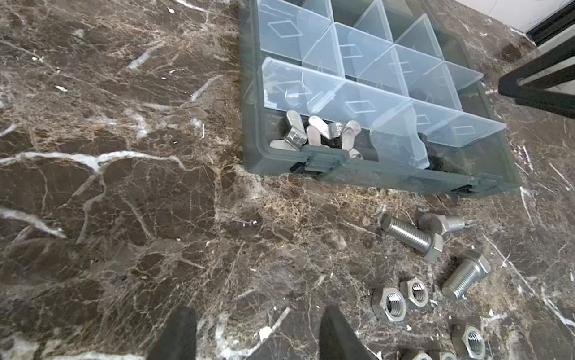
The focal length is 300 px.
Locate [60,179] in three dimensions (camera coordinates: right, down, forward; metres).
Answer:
(-0.144, 0.000, 0.178)

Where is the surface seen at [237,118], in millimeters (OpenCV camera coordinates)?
(-44, -51, 259)

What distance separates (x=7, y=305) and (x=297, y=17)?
0.275 m

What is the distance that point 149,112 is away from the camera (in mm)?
220

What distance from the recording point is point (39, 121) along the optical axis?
181 mm

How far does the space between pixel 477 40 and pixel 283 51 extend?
1.428 feet

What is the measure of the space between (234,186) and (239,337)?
0.318 feet

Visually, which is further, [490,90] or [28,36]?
[490,90]

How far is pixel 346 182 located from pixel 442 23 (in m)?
0.395

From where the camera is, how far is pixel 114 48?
0.222m

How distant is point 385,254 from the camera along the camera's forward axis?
0.287 meters

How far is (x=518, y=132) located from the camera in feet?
1.617

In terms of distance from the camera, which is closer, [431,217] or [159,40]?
[159,40]

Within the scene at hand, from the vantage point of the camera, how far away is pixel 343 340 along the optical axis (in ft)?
0.275

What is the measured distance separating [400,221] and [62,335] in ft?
0.859

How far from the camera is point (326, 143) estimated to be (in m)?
0.288

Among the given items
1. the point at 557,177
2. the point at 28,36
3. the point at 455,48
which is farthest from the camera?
the point at 557,177

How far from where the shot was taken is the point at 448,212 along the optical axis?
0.349 m

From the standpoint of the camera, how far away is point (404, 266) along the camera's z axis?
0.293 m

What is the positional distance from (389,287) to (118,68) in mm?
281

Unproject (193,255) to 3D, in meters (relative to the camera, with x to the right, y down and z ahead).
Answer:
(-0.065, 0.047, 0.205)

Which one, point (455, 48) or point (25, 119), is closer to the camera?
point (25, 119)

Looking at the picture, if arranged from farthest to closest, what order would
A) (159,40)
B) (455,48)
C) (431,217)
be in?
(455,48)
(431,217)
(159,40)
